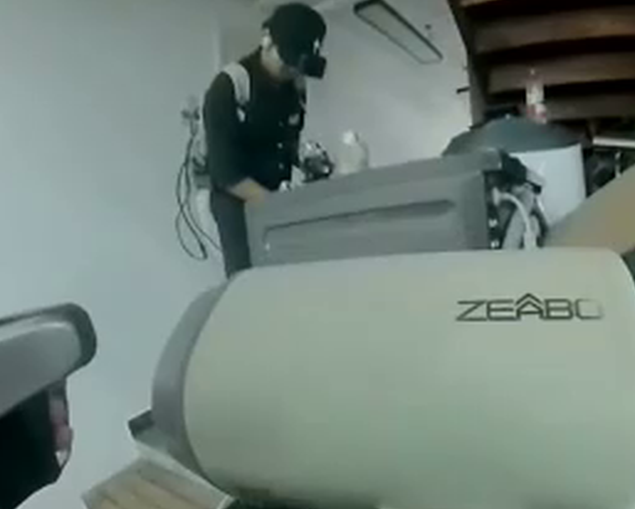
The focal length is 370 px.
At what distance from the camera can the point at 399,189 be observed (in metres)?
0.609

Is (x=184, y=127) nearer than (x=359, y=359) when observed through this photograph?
No

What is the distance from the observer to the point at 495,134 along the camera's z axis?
118.7cm

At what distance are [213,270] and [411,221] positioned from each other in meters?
1.812

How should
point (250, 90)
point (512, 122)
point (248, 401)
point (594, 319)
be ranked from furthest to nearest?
point (250, 90) > point (512, 122) > point (248, 401) > point (594, 319)

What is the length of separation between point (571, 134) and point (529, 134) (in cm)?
18.8

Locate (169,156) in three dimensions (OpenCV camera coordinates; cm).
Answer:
(-80.5, -53.2, 213.3)

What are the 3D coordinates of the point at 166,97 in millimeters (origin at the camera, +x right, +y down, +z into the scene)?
(-846, -863, 2139)

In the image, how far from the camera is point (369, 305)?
3.10 inches

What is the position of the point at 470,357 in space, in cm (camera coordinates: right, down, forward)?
(2.7, 1.8, 6.2)

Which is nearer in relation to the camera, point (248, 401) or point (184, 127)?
point (248, 401)

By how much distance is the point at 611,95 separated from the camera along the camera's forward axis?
1717 millimetres

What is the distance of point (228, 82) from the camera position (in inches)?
53.98

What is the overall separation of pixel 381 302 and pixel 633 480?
0.063 metres

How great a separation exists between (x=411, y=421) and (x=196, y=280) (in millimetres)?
2215

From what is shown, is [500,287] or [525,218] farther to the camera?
[525,218]

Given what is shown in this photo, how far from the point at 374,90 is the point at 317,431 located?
3705 millimetres

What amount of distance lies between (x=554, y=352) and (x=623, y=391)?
0.049 feet

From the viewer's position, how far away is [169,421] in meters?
0.096

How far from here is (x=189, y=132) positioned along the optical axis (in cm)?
223.0

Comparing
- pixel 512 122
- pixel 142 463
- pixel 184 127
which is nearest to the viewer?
pixel 512 122

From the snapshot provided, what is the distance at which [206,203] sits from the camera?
160.1cm

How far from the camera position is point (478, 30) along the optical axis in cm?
180.9
